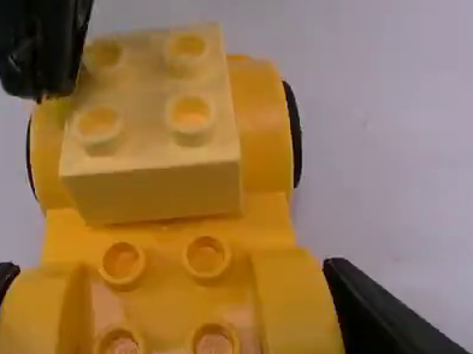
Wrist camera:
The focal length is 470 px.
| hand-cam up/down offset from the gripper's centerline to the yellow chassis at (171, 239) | 1.0 cm up |
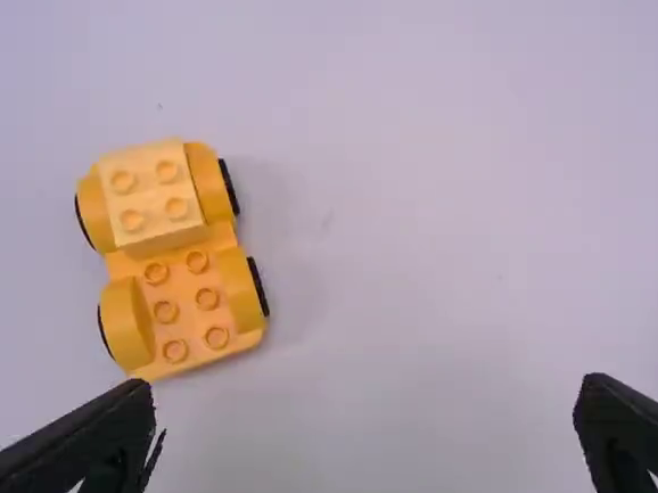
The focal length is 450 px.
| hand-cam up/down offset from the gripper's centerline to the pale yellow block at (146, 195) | 1.4 cm up |
